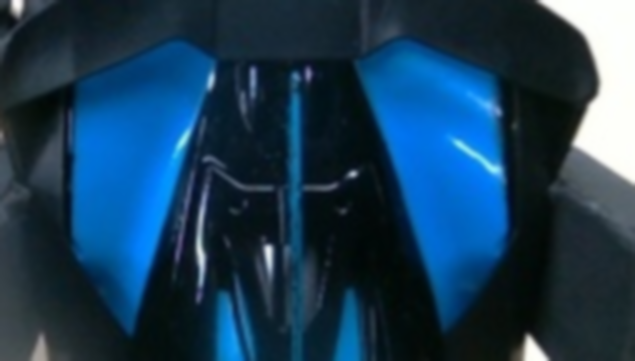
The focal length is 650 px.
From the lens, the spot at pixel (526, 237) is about 0.085 m away.
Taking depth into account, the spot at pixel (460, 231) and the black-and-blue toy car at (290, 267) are 0.021 m apart.
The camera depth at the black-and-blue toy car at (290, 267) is 0.080 m.
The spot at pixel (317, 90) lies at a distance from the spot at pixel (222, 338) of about 0.032 m.
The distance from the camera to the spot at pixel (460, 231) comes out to 0.082 m.
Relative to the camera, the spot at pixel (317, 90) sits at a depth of 0.077 m.
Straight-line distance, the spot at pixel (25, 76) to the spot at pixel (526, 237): 0.063 m.
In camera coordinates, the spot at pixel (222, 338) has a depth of 0.080 m.
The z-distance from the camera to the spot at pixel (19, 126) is 0.072 m.
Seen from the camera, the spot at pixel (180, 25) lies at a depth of 0.071 m.
